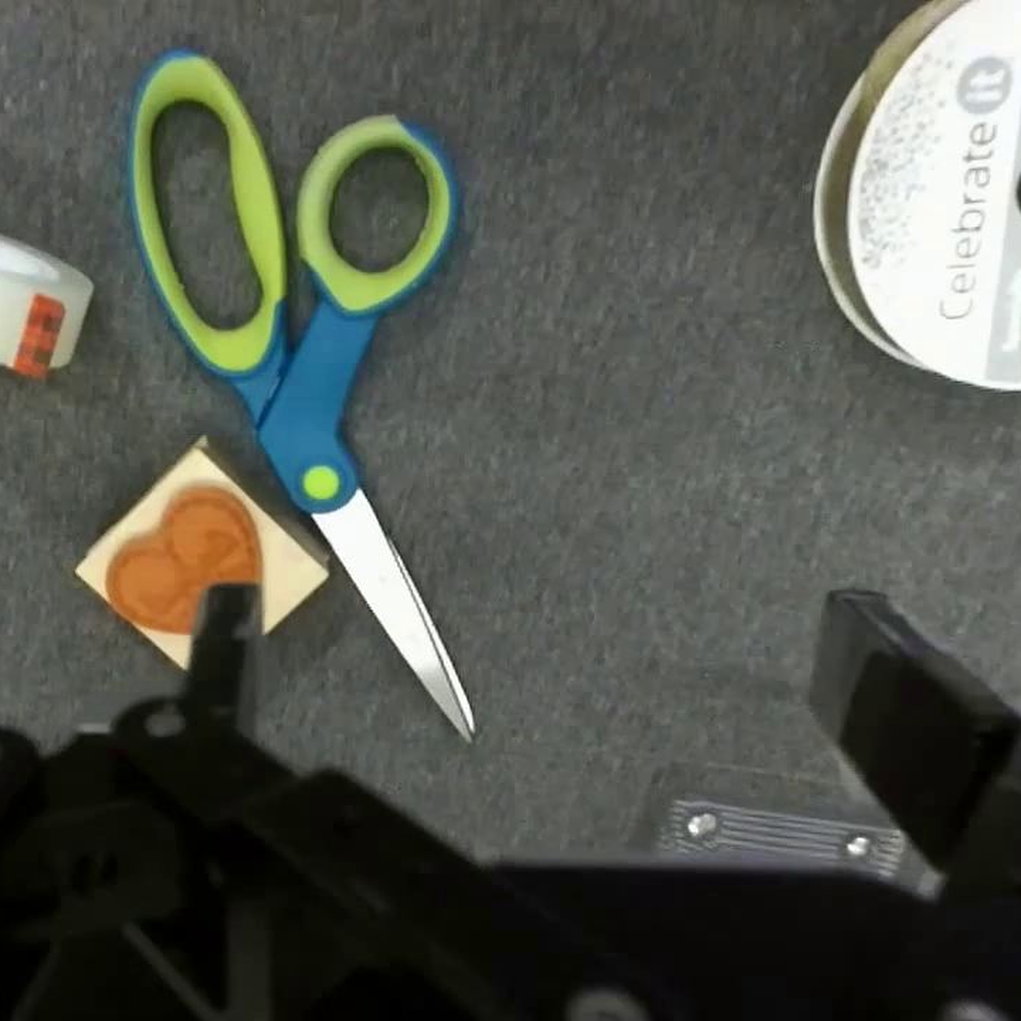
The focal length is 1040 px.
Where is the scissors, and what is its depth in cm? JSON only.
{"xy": [289, 380], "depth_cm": 28.0}
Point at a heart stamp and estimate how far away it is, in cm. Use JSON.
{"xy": [202, 550], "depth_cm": 28.3}
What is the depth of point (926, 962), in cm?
7.4
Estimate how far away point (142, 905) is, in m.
0.116
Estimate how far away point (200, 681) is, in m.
0.127
